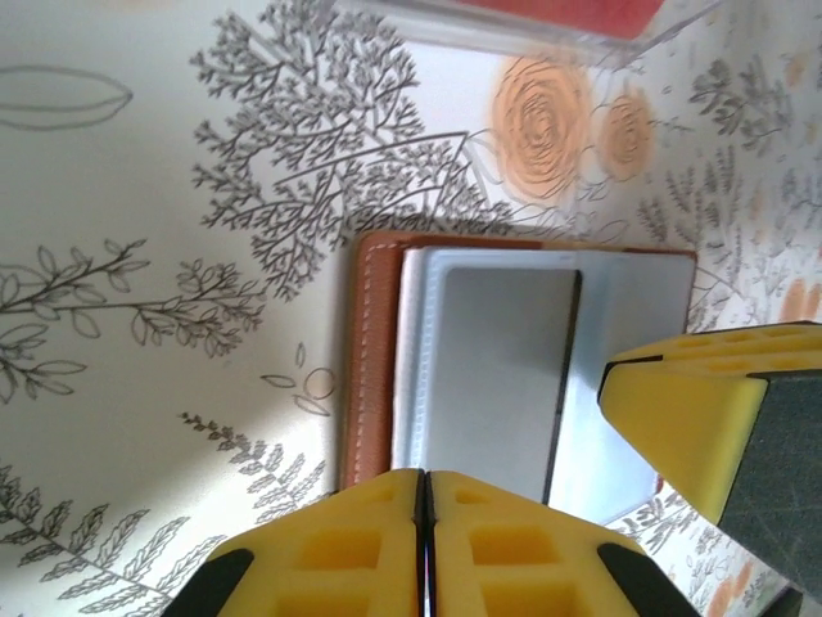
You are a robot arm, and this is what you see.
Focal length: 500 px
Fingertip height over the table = 29 millimeters.
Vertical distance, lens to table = 94 millimeters.
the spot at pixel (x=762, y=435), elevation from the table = 62 millimeters.
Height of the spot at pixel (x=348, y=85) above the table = 0 millimeters.
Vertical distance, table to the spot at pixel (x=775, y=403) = 62 millimeters.
